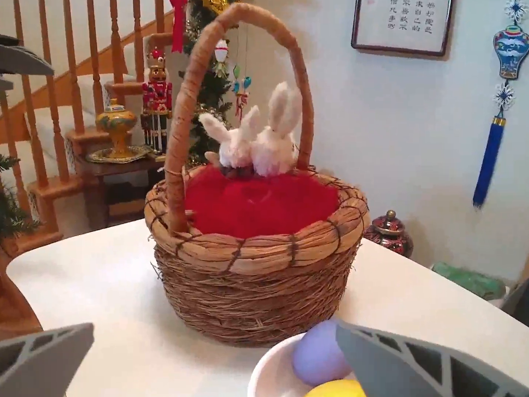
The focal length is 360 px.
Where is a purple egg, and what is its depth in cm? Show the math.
Location: (321, 363)
Edge pixels: (309, 329), (326, 382)
Apparent span = √((326 - 309)² + (382 - 329)²) = 56 px
Actual span ≈ 3.7 cm
Distance from the camera = focal length × actual span / apparent span = 360 × 3.7 / 56 = 23.8 cm
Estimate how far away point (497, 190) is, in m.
1.21
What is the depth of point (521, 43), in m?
0.99
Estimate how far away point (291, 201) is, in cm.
40.3
